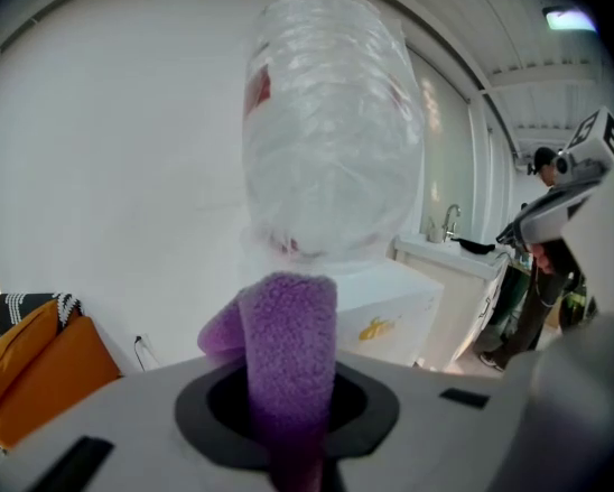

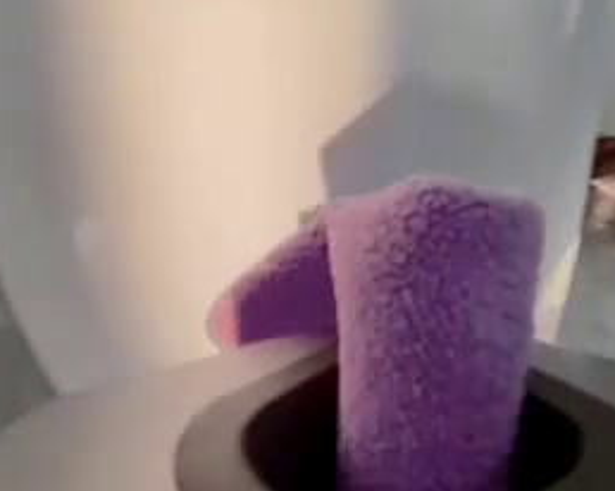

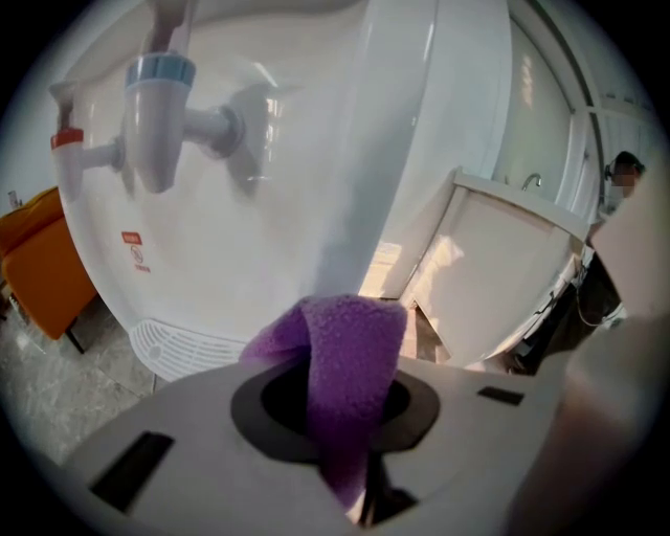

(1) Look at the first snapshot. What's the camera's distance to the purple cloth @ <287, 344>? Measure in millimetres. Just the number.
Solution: 53
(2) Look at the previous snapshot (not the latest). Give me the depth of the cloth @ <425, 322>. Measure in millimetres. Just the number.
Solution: 63
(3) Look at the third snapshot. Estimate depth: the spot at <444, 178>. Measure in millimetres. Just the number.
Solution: 504
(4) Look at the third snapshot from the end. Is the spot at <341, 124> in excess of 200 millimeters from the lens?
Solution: No.
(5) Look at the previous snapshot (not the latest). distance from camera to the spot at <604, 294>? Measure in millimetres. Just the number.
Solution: 428
